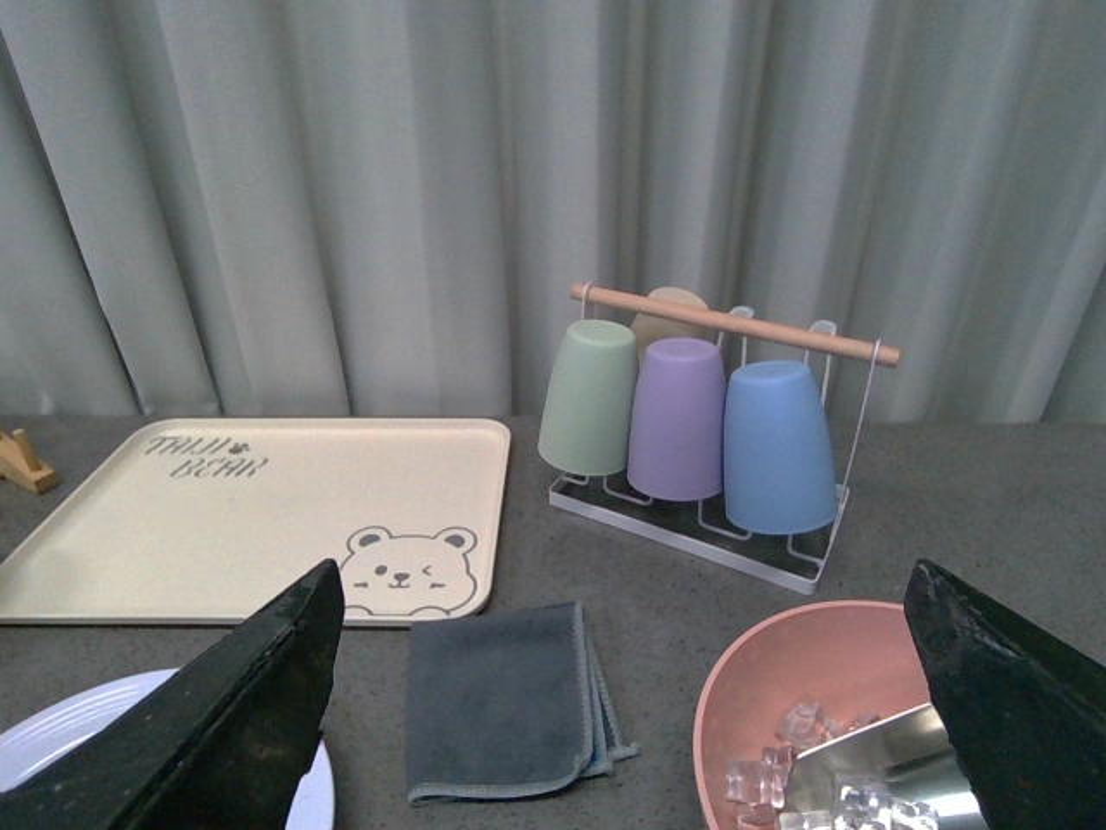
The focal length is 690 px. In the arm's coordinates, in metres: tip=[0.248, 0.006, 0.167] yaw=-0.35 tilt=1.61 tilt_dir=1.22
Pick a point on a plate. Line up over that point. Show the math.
Plate: at (37, 742)
Where the gripper would land: below the image
Error right in the image ≈ -0.311 m
Error up in the image ≈ 0.182 m
Image right, in the arm's axes = (cos(yaw), sin(yaw)) = (cos(-0.35), sin(-0.35)) = (0.939, -0.343)
Image up, in the arm's axes = (-sin(yaw), cos(yaw)) = (0.343, 0.939)
Move = error right × image right + error up × image up = -0.311 × (0.939, -0.343) + 0.182 × (0.343, 0.939) = (-0.230, 0.278) m
New position = tip + move = (0.248, 0.006) + (-0.230, 0.278) = (0.018, 0.284) m
Distance to move = √((-0.230)² + 0.278²) = 0.361 m
Lined up before moving (within 0.02 m)? 0.361 ≥ 0.02, so no
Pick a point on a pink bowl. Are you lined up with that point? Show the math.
Pink bowl: at (842, 656)
Where the gripper would land: below the image
Error right in the image ≈ 0.145 m
Error up in the image ≈ 0.197 m
Image right, in the arm's axes = (cos(yaw), sin(yaw)) = (cos(-0.35), sin(-0.35)) = (0.939, -0.343)
Image up, in the arm's axes = (-sin(yaw), cos(yaw)) = (0.343, 0.939)
Move = error right × image right + error up × image up = 0.145 × (0.939, -0.343) + 0.197 × (0.343, 0.939) = (0.204, 0.135) m
New position = tip + move = (0.248, 0.006) + (0.204, 0.135) = (0.452, 0.141) m
Distance to move = √(0.204² + 0.135²) = 0.245 m
Lined up (within 0.02 m)? 0.245 ≥ 0.02, so no
